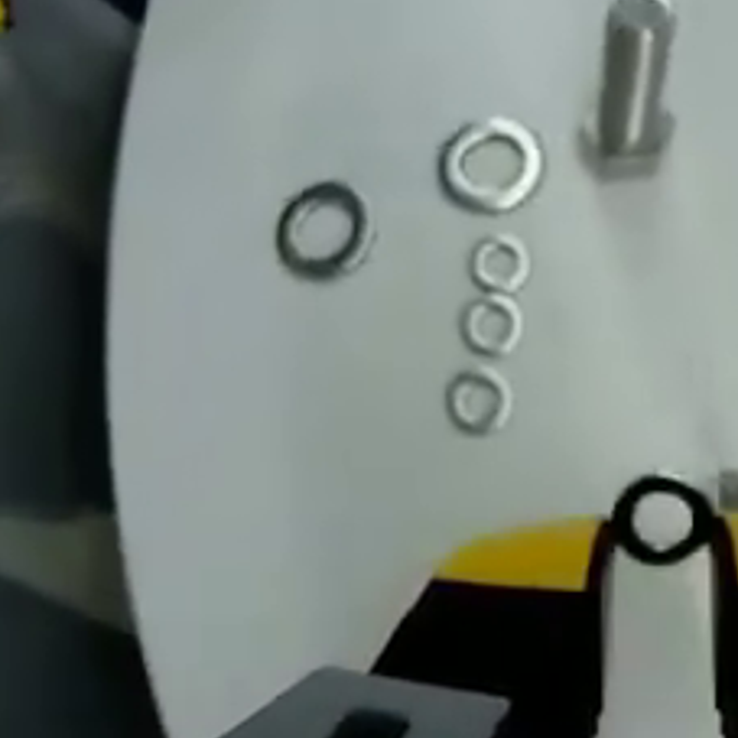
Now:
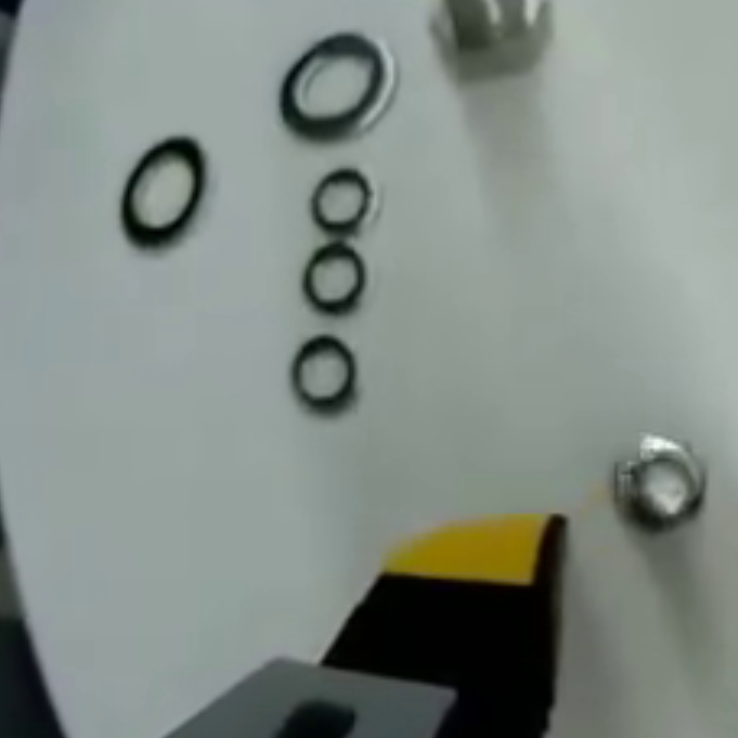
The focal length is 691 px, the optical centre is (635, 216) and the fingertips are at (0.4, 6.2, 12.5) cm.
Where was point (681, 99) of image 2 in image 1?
out of view
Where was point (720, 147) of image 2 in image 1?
out of view
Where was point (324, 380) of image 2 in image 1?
[477, 408]
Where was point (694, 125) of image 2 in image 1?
out of view
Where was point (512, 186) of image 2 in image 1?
[645, 270]
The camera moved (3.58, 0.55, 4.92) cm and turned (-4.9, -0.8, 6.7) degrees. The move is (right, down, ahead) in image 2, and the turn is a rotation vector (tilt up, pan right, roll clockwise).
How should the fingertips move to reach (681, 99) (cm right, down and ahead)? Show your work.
In image 1: out of view, so can't triangulate
Estimated depth: about 17.8 cm
Right of the camera = (x - centre x) * depth / focal length = (681 - 635) * 17.8 / 691 = 1.2 cm
Down from the camera = (y - centre y) * depth / focal length = (99 - 216) * 17.8 / 691 = -3.0 cm
Offset = (right, down, depth) - fingertips = (1.2, -3.0, 17.8) - (0.4, 6.2, 12.5) = (0.8, -9.2, 5.3) cm
Between the fingers? no
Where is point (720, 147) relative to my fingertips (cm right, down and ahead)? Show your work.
In image 1: out of view, so can't triangulate
Estimated depth: about 17.2 cm
Right of the camera = (x - centre x) * depth / focal length = (720 - 635) * 17.2 / 691 = 2.1 cm
Down from the camera = (y - centre y) * depth / focal length = (147 - 216) * 17.2 / 691 = -1.7 cm
Offset = (right, down, depth) - fingertips = (2.1, -1.7, 17.2) - (0.4, 6.2, 12.5) = (1.7, -7.9, 4.7) cm
Between the fingers? no
